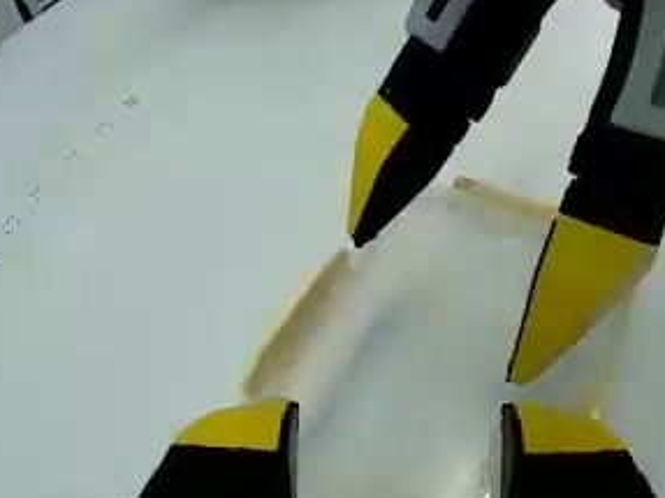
Looking through the camera, the spot at pixel [110, 466] is about 23.0 cm away.
Between the spot at pixel [633, 360] and the spot at pixel [15, 323], the one lying at greater depth is the spot at pixel [15, 323].
Between the spot at pixel [355, 123] and the spot at pixel [344, 237], the one that comes first in depth is the spot at pixel [344, 237].
The camera sees the spot at pixel [573, 318] at a depth of 10.6 cm.
The picture puts the spot at pixel [652, 299] at a depth of 21.7 cm.
Taking depth into account, the spot at pixel [633, 360] and the spot at pixel [344, 237] are 17.4 cm apart.
